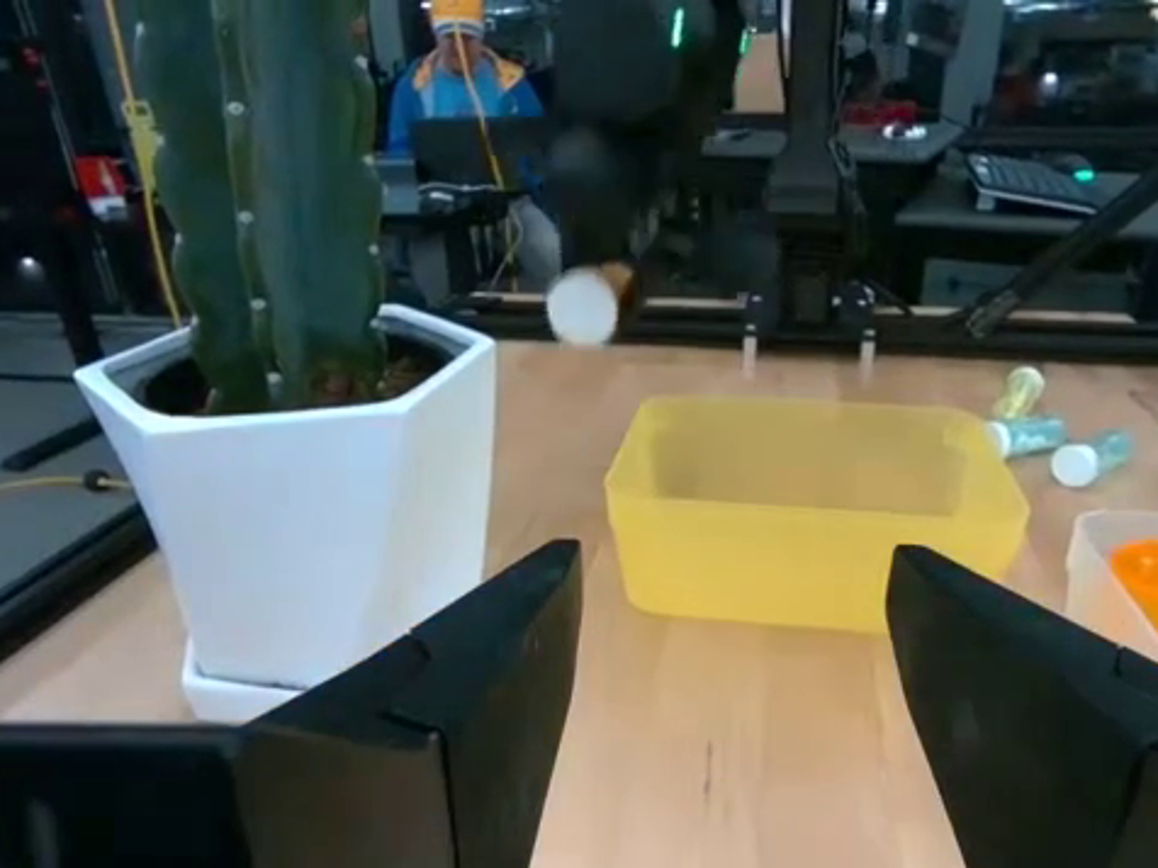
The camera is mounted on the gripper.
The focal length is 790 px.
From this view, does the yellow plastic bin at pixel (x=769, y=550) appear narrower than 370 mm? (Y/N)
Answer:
Y
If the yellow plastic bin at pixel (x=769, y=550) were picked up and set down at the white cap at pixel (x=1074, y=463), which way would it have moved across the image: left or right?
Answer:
right
